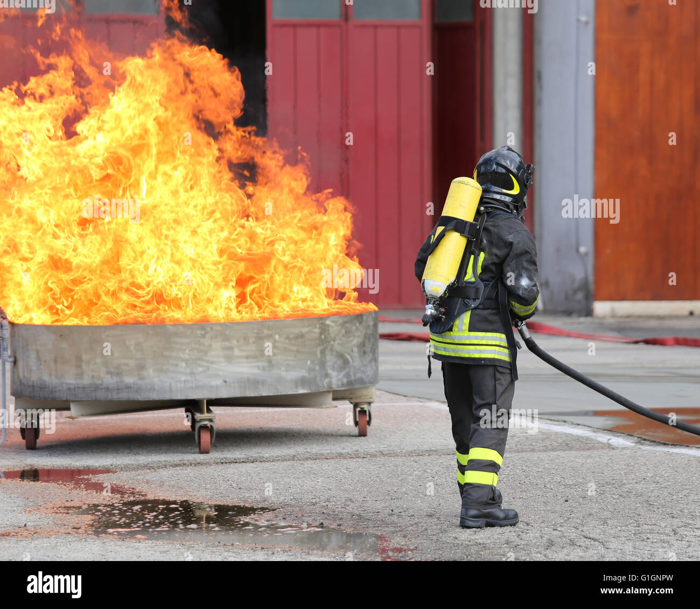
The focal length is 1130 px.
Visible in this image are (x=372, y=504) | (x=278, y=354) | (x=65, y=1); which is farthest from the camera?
(x=65, y=1)

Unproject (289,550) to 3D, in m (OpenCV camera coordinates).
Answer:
(-0.26, 1.07, 4.93)

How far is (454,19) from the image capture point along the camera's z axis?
2173cm

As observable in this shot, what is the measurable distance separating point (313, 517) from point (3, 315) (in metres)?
3.63

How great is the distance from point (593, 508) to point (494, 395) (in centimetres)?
85

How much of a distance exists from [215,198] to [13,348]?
1787 millimetres

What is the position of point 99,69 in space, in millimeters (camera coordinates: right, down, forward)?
(-3225, -3024, 14547)

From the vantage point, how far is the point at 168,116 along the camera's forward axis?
835cm

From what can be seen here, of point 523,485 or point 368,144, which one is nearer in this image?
point 523,485

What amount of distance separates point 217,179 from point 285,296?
1.02 meters

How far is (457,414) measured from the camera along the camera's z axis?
562cm

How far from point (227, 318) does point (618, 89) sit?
13.8 metres

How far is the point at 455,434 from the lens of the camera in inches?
221

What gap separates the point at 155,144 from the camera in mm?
8258

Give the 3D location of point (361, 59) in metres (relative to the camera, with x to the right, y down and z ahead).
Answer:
(0.20, -4.49, 20.69)

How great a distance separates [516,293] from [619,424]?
11.6 feet

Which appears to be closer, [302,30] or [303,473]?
[303,473]

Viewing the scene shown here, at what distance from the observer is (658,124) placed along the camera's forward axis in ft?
65.8

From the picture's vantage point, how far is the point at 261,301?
8352 millimetres

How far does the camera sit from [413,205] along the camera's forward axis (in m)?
20.8
